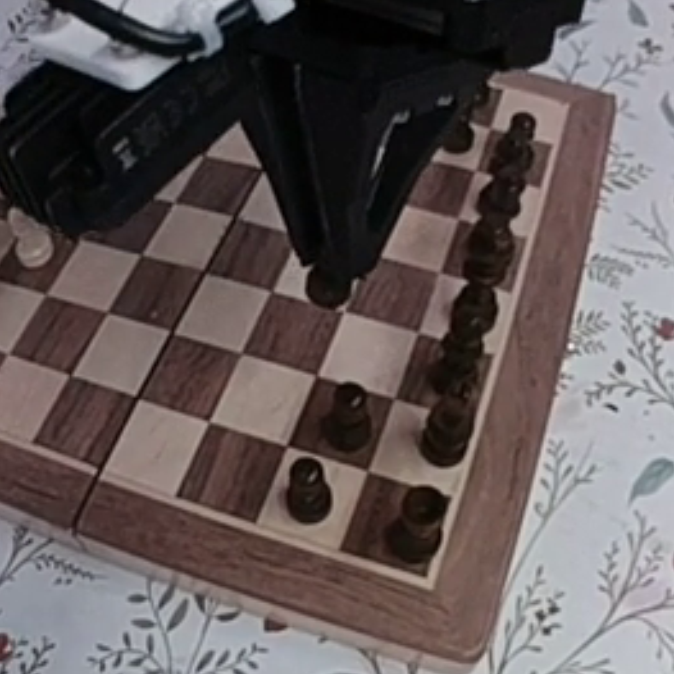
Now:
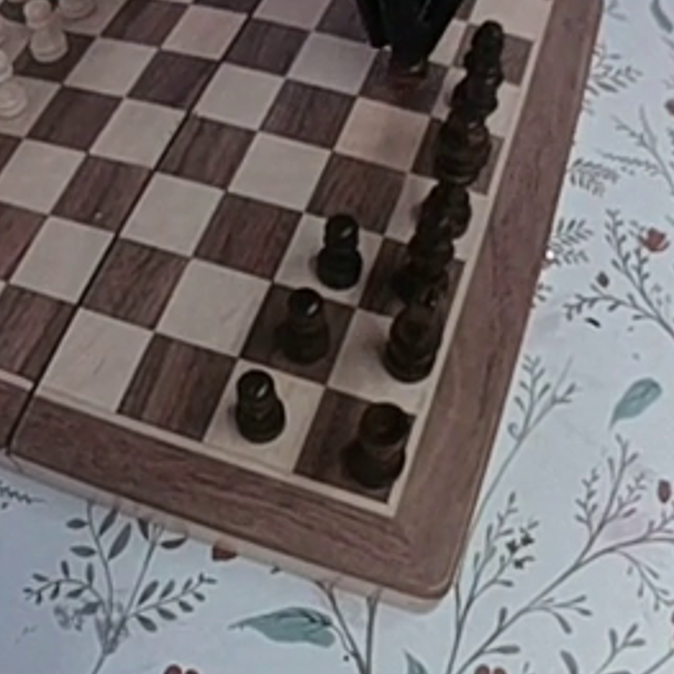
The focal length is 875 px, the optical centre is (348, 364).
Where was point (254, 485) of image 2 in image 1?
[304, 562]
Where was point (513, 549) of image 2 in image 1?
[541, 618]
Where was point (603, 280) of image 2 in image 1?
[620, 368]
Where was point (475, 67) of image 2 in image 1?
[499, 173]
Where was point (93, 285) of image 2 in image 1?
[151, 379]
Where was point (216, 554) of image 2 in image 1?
[268, 626]
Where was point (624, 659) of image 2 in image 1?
out of view
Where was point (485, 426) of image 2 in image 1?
[514, 505]
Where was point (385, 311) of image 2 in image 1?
[422, 402]
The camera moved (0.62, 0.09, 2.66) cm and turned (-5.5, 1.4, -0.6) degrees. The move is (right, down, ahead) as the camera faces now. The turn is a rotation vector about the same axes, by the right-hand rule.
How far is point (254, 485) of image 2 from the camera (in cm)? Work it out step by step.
Same point in image 1: (304, 562)
Lens distortion: small
With the camera's turn undone = (304, 562) rotated by (5.5, -1.4, 0.6) degrees = (282, 475)
Shift in x = 282 - 254 = 28 px
Pixels from centre = 282 - 348 = -66 px
Depth = (focal length × move right - pixels from centre × move ahead) / shift = (875 × 0.62 - (-66) × 2.66) / 28 = (542.5 - (-175.56)) / 28 = 718.06 / 28 = 25.6 cm
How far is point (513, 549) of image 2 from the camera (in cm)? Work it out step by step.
Same point in image 1: (541, 618)
Lens distortion: too large to triangulate
Depth by eye ≈ 27.7 cm
